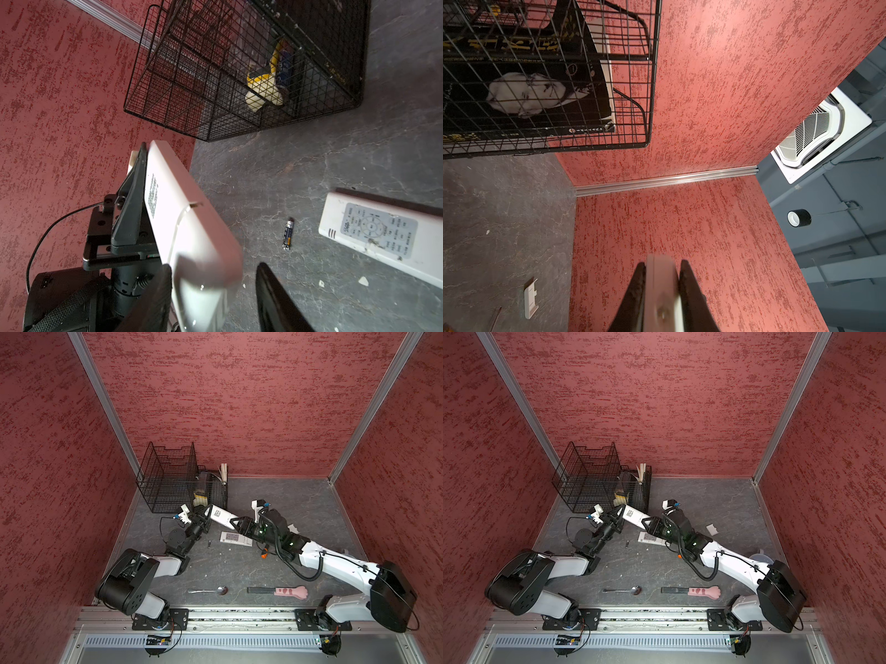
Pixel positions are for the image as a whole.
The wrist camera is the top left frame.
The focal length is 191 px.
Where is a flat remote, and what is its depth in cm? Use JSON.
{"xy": [383, 236], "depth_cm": 19.4}
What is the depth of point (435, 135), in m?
0.194
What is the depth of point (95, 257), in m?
0.166
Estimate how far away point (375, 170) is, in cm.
22.8
